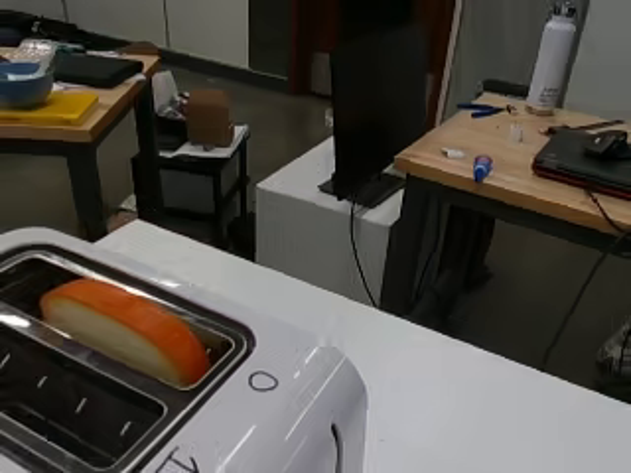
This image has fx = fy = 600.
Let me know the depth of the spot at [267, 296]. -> 69.5 cm
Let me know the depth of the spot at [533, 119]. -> 148.6 cm
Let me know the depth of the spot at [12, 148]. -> 125.2 cm
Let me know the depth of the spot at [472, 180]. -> 117.4 cm
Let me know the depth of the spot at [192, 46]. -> 417.5 cm
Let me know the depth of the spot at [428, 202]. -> 128.0 cm
